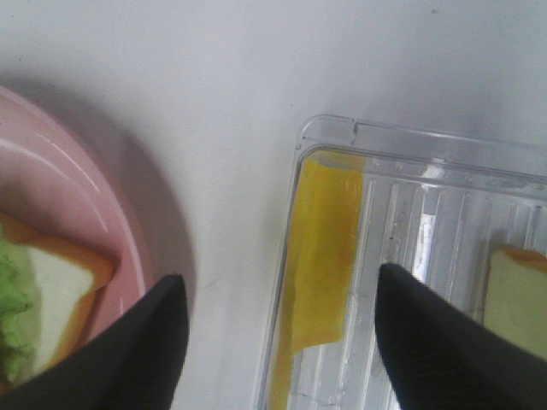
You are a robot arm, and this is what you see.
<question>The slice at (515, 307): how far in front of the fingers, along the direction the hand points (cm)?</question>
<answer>4.6 cm</answer>
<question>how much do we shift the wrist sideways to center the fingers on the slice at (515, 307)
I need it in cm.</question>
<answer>right: 10.1 cm</answer>
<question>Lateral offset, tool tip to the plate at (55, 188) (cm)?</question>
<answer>left: 10.0 cm</answer>
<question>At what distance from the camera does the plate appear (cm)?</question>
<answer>20.0 cm</answer>
